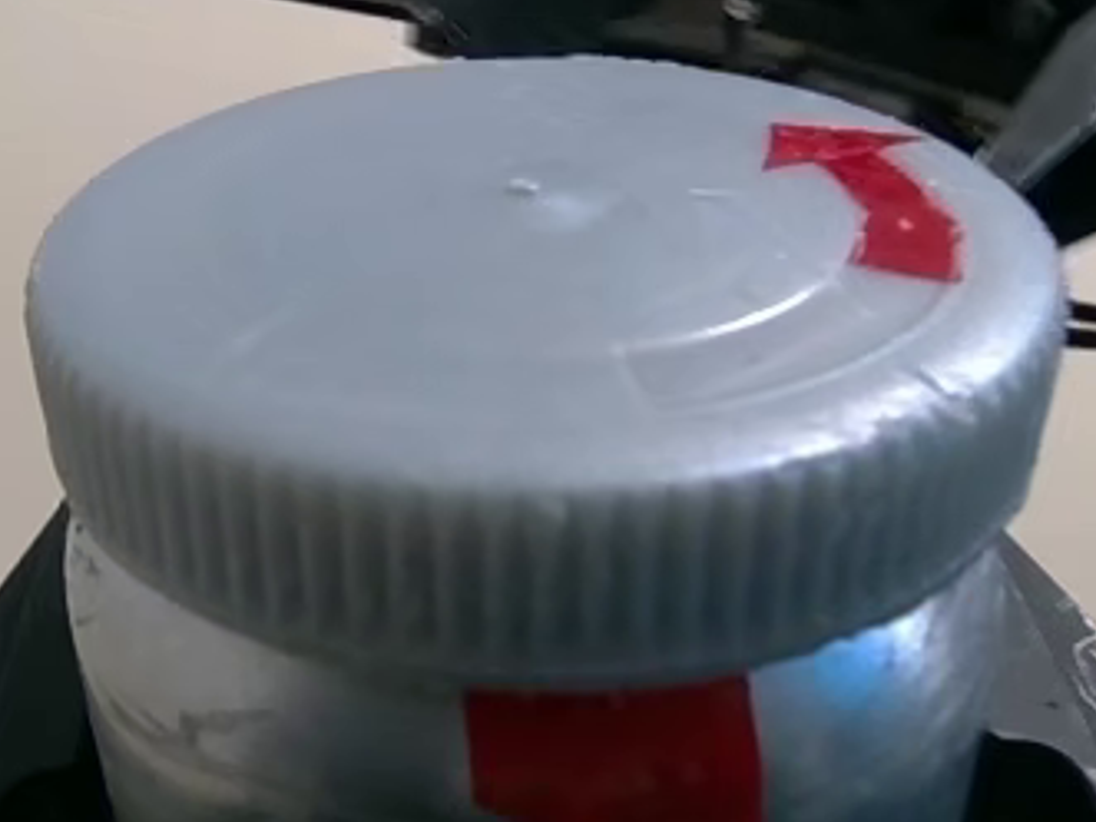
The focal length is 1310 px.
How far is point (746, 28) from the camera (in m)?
0.245
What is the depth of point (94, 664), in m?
0.081
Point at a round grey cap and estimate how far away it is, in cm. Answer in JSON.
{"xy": [481, 372], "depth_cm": 6.5}
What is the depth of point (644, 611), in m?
0.061
